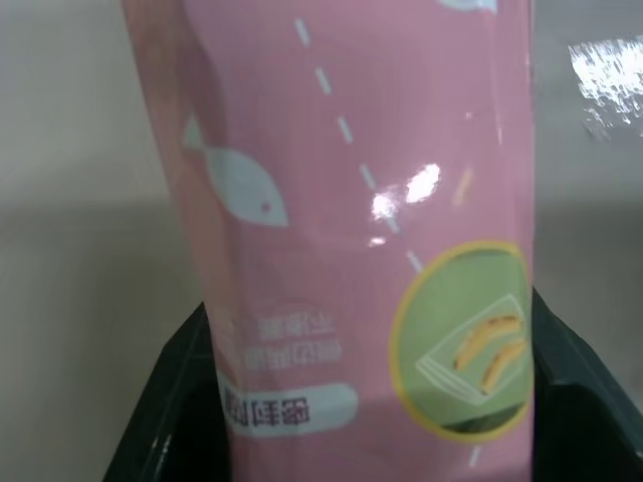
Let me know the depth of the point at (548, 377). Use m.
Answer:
0.063 metres
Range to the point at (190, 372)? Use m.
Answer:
0.064 metres
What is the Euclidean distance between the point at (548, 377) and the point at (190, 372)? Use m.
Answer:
0.057 metres
